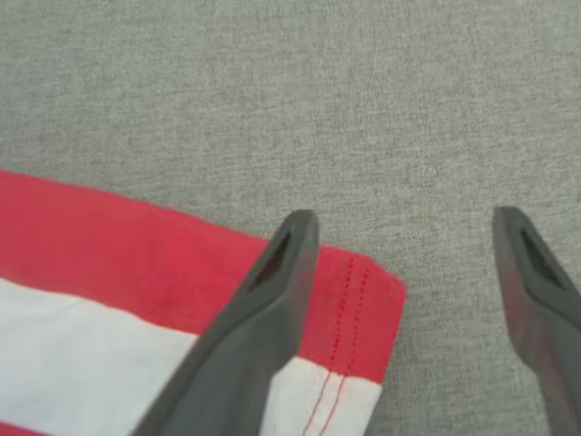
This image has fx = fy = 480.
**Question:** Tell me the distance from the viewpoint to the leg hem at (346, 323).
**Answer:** About 14.3 centimeters.

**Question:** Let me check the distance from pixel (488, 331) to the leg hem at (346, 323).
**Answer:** About 4.7 centimeters.

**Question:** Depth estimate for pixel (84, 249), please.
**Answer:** About 15.7 centimeters.

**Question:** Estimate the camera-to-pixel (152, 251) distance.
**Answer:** About 15.3 centimeters.

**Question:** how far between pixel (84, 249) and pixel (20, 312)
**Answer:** About 2.5 centimeters.

